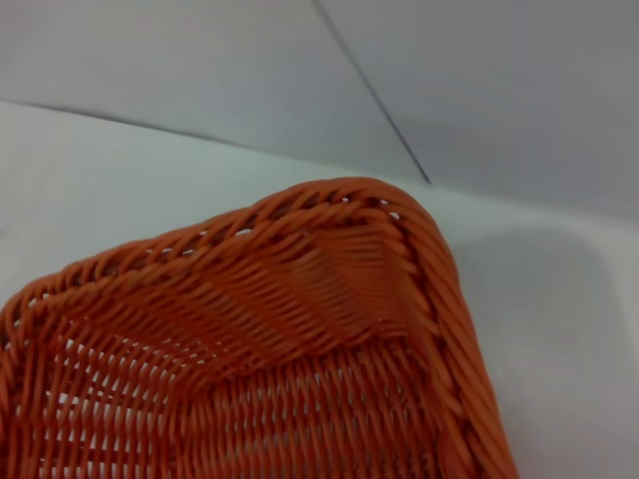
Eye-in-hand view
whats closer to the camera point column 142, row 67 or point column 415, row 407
point column 415, row 407
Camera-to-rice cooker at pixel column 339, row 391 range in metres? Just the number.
Can't see any rice cooker
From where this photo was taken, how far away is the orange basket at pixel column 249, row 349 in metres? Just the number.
0.32
